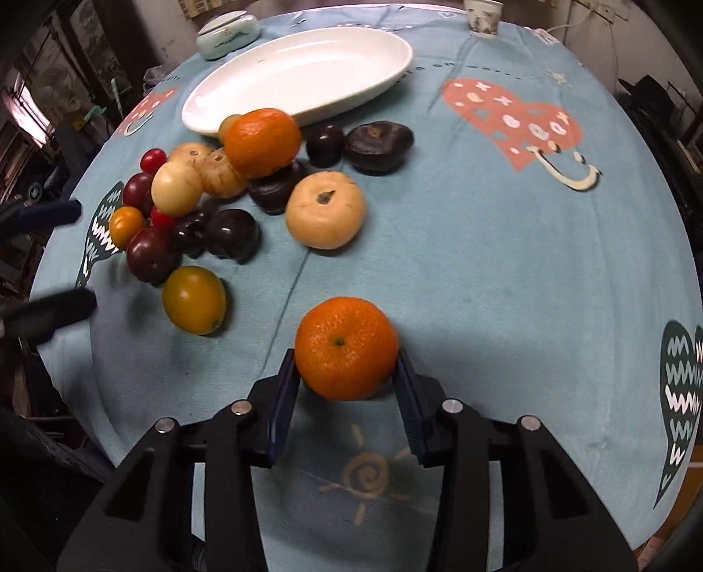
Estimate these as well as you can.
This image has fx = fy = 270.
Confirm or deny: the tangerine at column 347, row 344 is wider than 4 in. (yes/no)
no
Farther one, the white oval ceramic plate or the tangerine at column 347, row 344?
white oval ceramic plate
